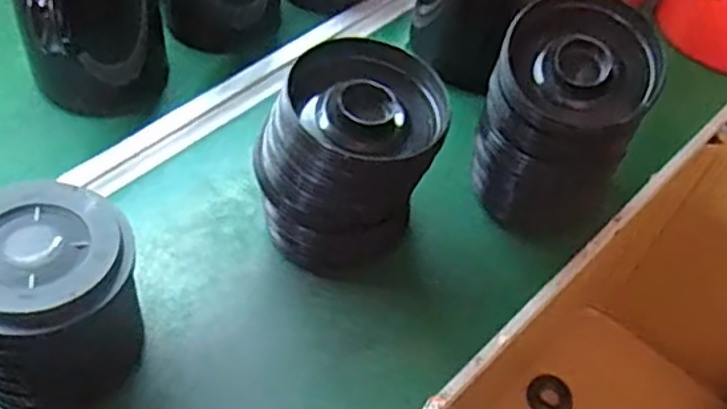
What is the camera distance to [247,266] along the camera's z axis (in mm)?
643

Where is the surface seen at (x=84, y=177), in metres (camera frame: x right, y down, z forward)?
(-0.249, -0.024, 0.667)

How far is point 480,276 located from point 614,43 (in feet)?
0.719

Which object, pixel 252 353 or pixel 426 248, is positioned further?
pixel 426 248

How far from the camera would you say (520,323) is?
24.70 inches

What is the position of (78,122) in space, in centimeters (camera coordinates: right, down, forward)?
(-27.9, -8.0, 73.4)

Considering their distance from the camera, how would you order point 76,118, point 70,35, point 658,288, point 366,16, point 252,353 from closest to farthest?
point 252,353, point 70,35, point 76,118, point 366,16, point 658,288

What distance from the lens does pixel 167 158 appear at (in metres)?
0.699

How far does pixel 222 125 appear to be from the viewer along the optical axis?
28.84 inches

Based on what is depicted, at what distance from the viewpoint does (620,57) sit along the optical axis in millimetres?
605

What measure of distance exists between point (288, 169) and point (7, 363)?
0.238 metres

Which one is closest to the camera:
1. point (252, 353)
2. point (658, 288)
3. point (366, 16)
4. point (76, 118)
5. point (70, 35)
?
point (252, 353)

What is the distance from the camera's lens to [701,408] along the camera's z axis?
100.2cm

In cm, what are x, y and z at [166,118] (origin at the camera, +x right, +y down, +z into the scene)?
(-19.1, -8.3, 72.7)

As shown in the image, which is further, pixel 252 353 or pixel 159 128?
pixel 159 128

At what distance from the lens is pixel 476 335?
61.8 centimetres

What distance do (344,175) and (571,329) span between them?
2.021 feet

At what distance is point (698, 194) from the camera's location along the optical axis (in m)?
0.895

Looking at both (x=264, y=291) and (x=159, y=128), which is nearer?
(x=264, y=291)

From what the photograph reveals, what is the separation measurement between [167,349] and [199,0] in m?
0.347

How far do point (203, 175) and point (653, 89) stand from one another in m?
0.391

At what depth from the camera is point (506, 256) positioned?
67.4 centimetres

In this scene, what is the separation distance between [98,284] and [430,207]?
332mm
